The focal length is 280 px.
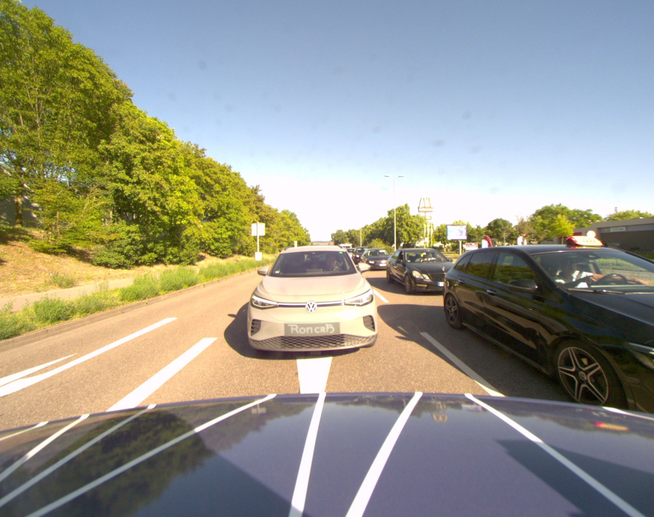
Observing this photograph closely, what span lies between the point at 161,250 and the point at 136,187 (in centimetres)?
429

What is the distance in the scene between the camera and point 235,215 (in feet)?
93.4

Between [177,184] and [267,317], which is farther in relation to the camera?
[177,184]

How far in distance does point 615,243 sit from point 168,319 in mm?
55900

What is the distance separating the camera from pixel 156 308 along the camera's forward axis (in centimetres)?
896

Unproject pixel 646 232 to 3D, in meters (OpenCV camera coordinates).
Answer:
(41.34, -3.45, 37.44)

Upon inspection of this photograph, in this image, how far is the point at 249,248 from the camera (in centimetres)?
3980

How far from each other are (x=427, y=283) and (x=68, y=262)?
1579cm

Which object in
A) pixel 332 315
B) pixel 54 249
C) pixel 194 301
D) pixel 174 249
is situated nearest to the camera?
pixel 332 315

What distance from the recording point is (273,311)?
12.2 feet

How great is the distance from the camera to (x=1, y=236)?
12664 millimetres

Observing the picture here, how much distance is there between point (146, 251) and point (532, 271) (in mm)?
19447

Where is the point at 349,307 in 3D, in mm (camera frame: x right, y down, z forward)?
(285, 630, 3700)

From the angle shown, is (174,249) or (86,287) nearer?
(86,287)

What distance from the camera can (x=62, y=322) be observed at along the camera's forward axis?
597 cm

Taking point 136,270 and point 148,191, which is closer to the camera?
point 148,191

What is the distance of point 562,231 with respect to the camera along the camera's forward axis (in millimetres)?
31693

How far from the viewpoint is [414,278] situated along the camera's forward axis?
892cm

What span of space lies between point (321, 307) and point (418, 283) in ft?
18.9

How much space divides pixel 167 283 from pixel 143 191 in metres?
7.30

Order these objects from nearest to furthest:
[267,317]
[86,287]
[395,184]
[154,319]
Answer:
1. [267,317]
2. [154,319]
3. [86,287]
4. [395,184]

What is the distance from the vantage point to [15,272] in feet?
34.4

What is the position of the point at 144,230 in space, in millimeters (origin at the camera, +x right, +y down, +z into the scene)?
(-10167, -1590, 15531)
